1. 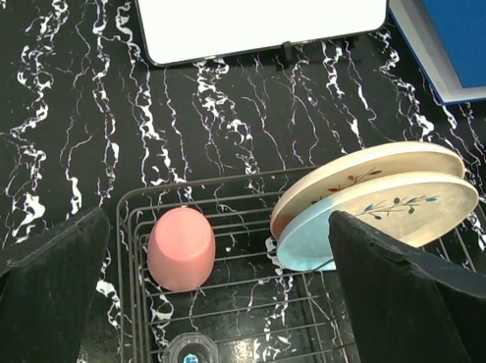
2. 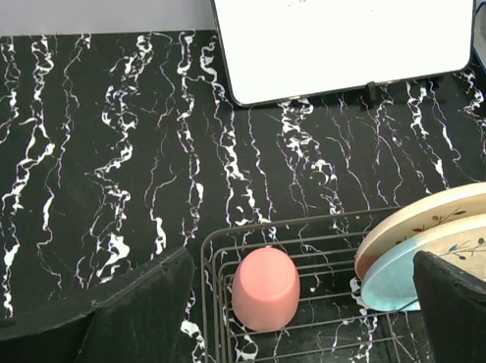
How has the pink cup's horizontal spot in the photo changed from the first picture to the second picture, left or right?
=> Right.
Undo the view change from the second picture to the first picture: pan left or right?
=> Left.
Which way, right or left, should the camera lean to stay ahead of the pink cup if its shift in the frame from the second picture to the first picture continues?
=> Left.
